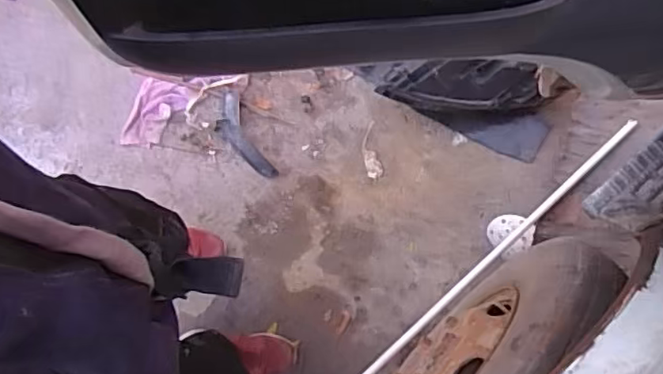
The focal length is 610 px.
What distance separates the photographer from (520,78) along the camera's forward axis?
4.847ft

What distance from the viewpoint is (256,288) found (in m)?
1.53

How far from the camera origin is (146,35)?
52.6 cm

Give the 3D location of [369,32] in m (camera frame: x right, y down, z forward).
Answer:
(0.034, -0.140, 0.551)

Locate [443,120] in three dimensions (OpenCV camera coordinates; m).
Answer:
(0.296, -0.175, 1.604)

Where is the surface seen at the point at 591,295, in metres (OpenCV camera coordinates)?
(0.388, 0.161, 0.907)

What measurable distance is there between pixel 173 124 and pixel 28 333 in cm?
138.7

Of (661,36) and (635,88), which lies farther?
(635,88)

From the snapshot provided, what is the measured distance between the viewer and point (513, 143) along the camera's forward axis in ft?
5.17

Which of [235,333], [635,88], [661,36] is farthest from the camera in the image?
[235,333]

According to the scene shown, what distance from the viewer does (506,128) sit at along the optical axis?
1587mm

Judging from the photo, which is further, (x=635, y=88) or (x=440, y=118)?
(x=440, y=118)

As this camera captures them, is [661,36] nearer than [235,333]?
Yes

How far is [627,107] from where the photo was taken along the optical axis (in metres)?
1.51

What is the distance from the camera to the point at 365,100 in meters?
1.62

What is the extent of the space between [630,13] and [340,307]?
1066 millimetres

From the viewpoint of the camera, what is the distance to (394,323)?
1.50 metres

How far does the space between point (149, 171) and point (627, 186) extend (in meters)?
1.13

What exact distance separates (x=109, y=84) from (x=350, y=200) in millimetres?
714

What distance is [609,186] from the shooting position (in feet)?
3.80

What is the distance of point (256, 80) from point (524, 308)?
0.96 metres

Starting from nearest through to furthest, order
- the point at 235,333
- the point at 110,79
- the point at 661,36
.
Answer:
1. the point at 661,36
2. the point at 235,333
3. the point at 110,79

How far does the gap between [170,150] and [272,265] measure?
1.326 feet
